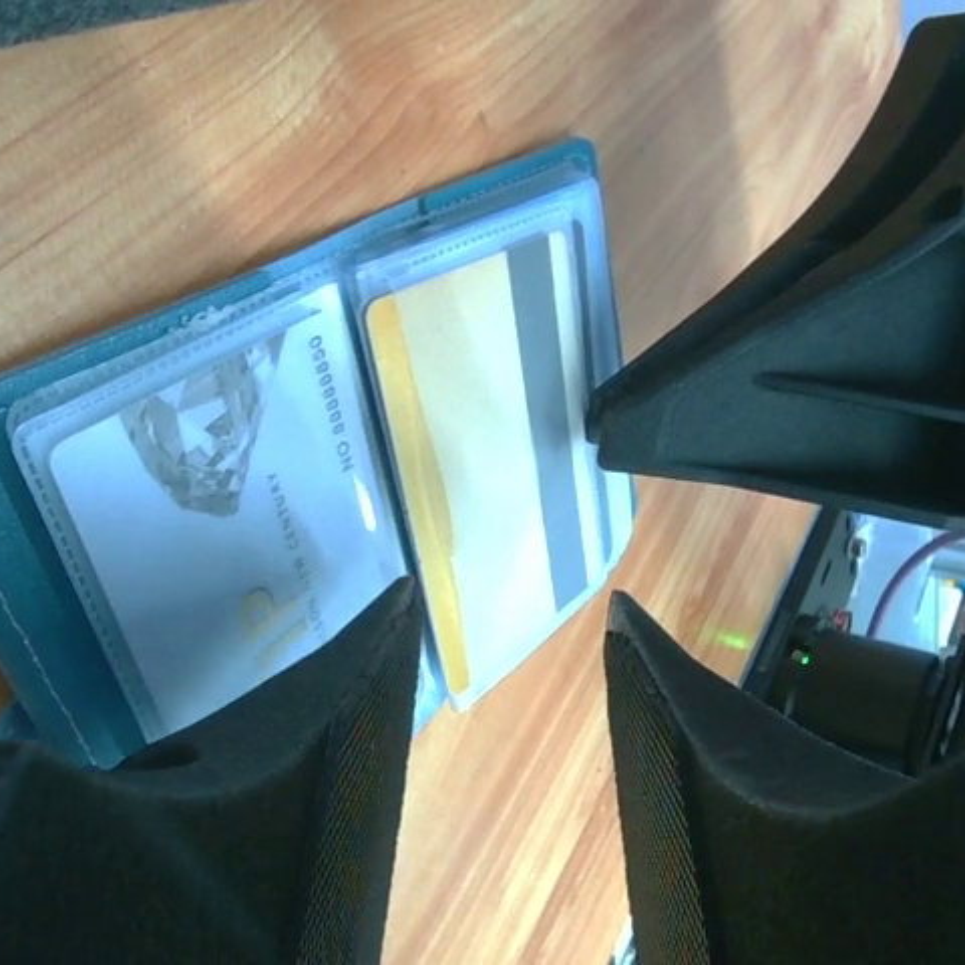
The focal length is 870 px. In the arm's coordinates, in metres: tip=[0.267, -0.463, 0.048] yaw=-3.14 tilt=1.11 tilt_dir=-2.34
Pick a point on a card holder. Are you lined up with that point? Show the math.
Card holder: pixel (117, 481)
Spot straight below the gripper: (388, 570)
Offset right in the picture: about -0.054 m
Offset up in the picture: about 0.024 m
Picture right, in the arm's axes = (cos(yaw), sin(yaw)) = (cos(-3.14), sin(-3.14)) = (-1.000, -0.002)
Picture up, in the arm's axes = (-sin(yaw), cos(yaw)) = (0.002, -1.000)
Move = offset right * picture right + offset up * picture up = -0.054 * (-1.000, -0.002) + 0.024 * (0.002, -1.000) = (0.054, -0.024) m
Target = tip + move = (0.267, -0.463) + (0.054, -0.024) = (0.321, -0.487) m
Length of the move = sqrt(0.054^2 + (-0.024)^2) = 0.059 m
Lined up (within 0.02 m)? 0.059 >= 0.02, so no
